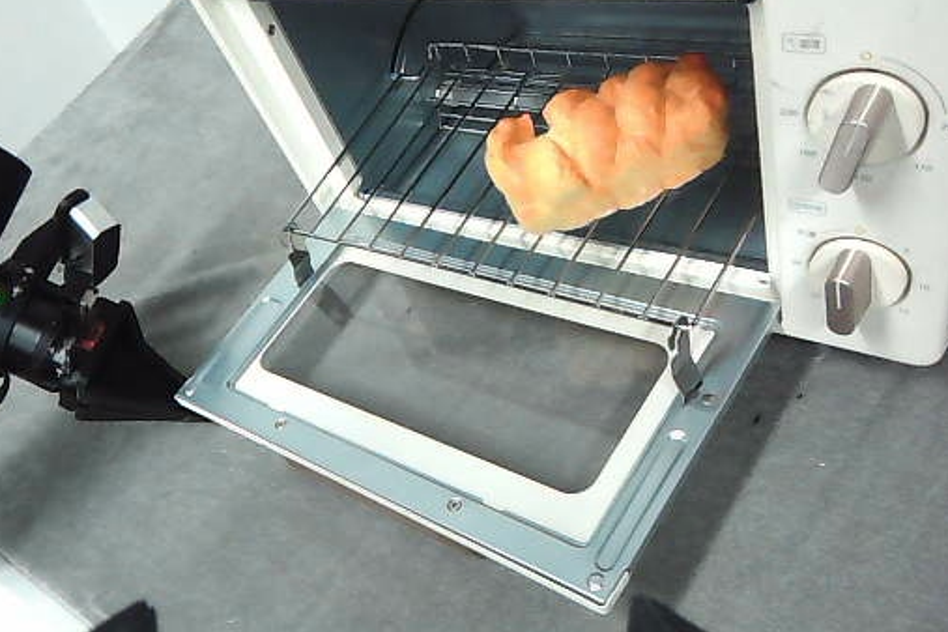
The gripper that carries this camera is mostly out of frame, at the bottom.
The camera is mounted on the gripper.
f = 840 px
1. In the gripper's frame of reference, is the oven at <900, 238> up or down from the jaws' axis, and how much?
up: 0.9 in
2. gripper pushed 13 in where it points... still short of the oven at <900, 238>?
no
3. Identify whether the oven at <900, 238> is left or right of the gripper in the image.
right
